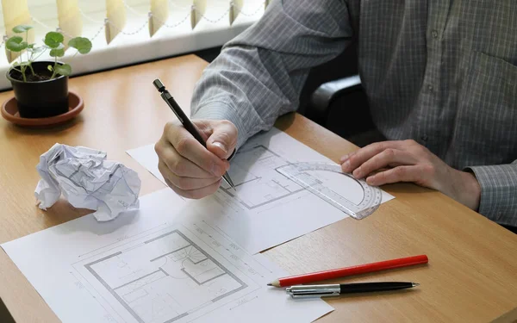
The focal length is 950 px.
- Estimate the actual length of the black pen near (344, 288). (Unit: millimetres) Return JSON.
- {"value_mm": 129}
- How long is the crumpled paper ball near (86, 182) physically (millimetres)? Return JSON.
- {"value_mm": 116}
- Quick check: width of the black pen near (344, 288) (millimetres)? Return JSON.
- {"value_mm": 8}
